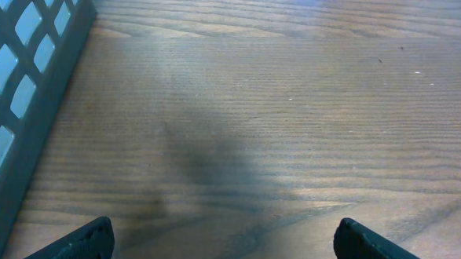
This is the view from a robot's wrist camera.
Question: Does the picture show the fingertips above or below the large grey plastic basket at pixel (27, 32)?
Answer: Below

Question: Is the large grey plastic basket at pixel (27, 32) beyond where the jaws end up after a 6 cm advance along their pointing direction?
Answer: Yes

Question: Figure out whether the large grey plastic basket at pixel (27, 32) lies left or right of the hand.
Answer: Left

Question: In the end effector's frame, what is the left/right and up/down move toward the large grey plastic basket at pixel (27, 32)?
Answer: Left: 11.2 cm, up: 6.5 cm

